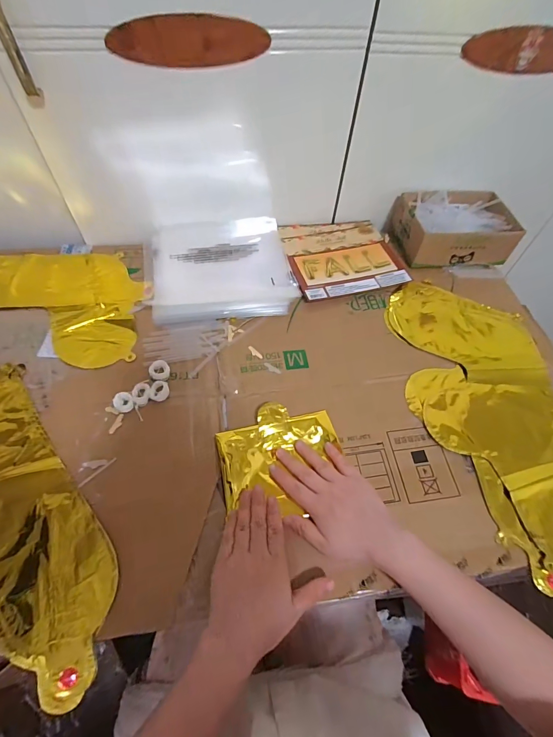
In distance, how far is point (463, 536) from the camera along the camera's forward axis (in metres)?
0.404

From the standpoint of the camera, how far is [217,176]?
22.22 inches

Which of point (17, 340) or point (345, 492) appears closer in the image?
point (345, 492)

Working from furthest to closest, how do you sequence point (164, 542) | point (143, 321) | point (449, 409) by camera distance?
1. point (143, 321)
2. point (449, 409)
3. point (164, 542)

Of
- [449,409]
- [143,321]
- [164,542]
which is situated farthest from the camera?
[143,321]

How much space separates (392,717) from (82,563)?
0.368m

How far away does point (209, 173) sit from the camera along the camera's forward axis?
0.560m

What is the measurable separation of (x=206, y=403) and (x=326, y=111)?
1.599 feet

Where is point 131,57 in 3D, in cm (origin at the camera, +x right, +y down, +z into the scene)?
(-18.1, -38.7, 44.1)

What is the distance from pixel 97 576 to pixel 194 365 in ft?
0.870

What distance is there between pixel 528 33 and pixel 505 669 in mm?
757

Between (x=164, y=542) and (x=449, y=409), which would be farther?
(x=449, y=409)

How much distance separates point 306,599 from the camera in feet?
1.126

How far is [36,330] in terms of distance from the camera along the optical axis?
51.5 centimetres

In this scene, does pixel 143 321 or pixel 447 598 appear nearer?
pixel 447 598

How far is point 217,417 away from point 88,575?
209 mm

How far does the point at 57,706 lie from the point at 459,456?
479 mm

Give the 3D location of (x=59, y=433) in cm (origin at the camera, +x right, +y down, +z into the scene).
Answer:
(-26.4, 8.0, 43.1)

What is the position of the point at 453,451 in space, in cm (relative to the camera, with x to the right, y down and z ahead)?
(22.4, 10.6, 45.0)

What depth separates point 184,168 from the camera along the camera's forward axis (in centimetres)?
55.1

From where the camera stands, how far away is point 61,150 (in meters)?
0.522

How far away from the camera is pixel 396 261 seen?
0.629 m

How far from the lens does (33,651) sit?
32.1 cm
